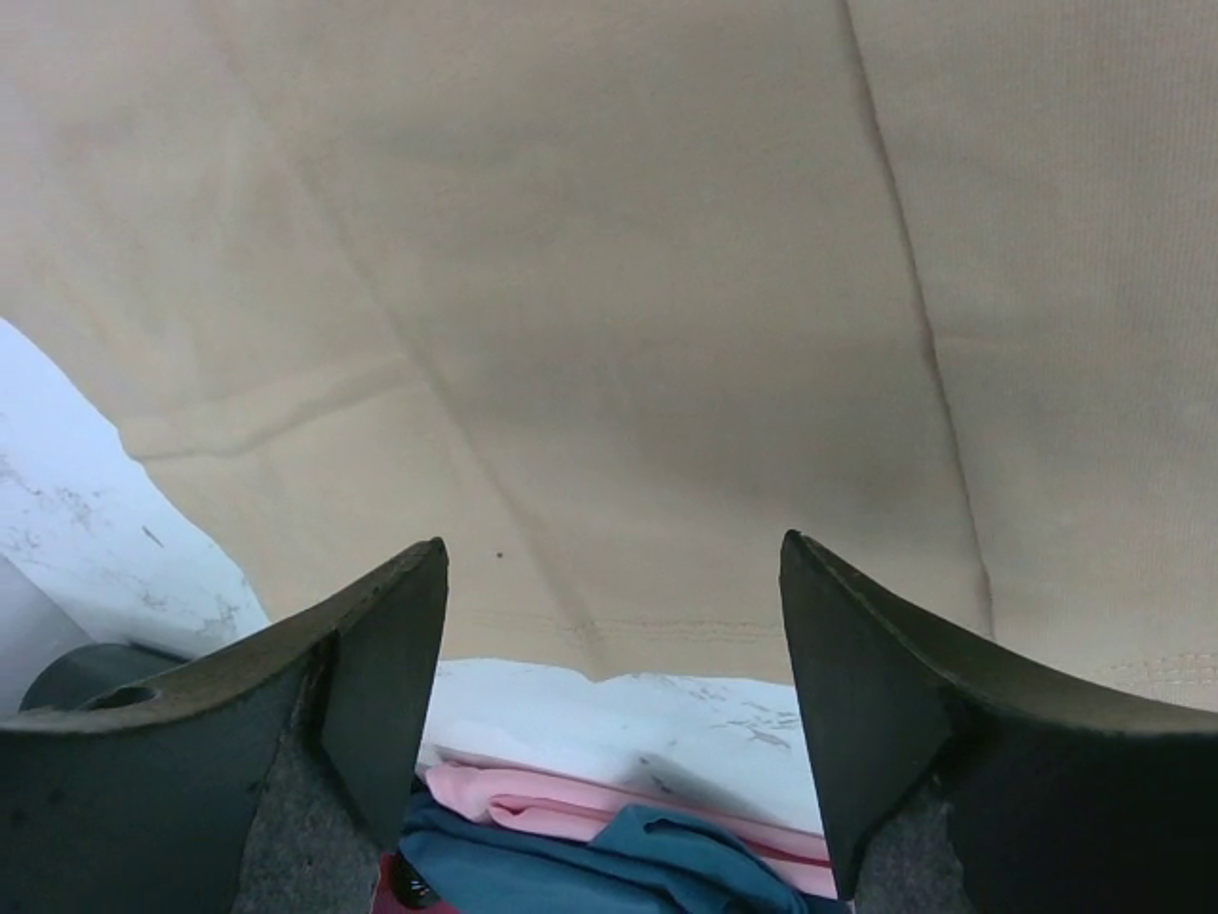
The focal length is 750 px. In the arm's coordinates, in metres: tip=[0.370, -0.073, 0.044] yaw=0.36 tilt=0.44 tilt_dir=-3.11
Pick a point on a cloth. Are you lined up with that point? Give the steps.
Cloth: pixel (526, 800)
Going straight down, the gripper lands at: (669, 455)
Error right in the picture: about -0.051 m
Error up in the picture: about -0.206 m
Picture right, in the arm's axes = (cos(yaw), sin(yaw)) = (cos(0.36), sin(0.36)) = (0.936, 0.352)
Picture up, in the arm's axes = (-sin(yaw), cos(yaw)) = (-0.352, 0.936)
Move = error right * picture right + error up * picture up = -0.051 * (0.936, 0.352) + (-0.206) * (-0.352, 0.936) = (0.025, -0.211) m
Target = tip + move = (0.370, -0.073) + (0.025, -0.211) = (0.395, -0.284) m
Length of the move = sqrt(0.025^2 + (-0.211)^2) = 0.212 m
Lined up (within 0.02 m)? 0.212 >= 0.02, so no
